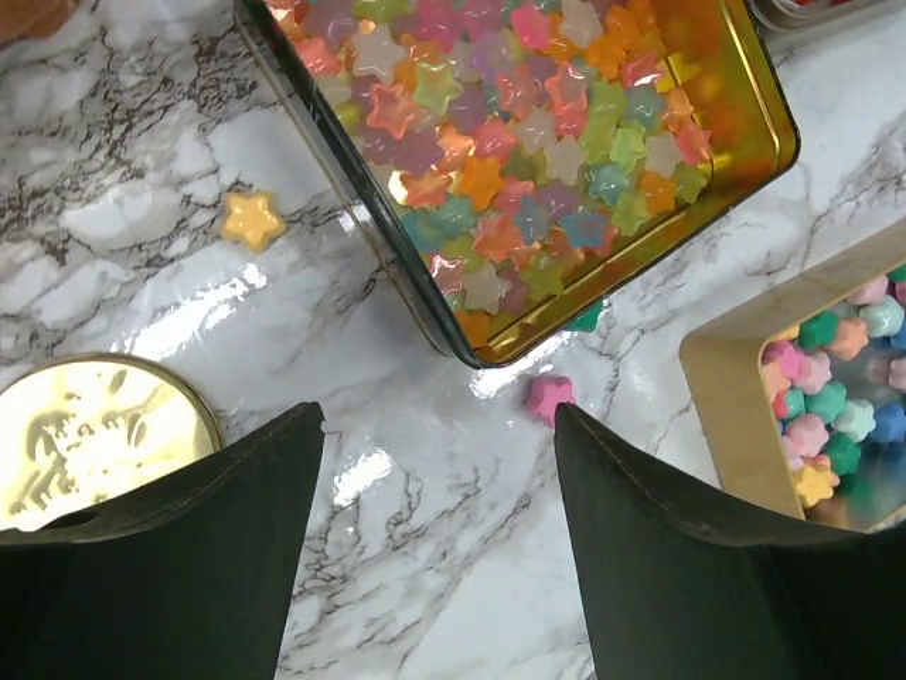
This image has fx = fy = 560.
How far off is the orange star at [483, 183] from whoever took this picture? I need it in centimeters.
Estimated at 23.4 cm.
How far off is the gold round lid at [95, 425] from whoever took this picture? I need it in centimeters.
Estimated at 19.9 cm.
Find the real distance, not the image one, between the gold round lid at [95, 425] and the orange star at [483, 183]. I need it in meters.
It comes to 0.176 m.
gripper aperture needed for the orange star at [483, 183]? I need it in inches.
Probably around 0.7 in.
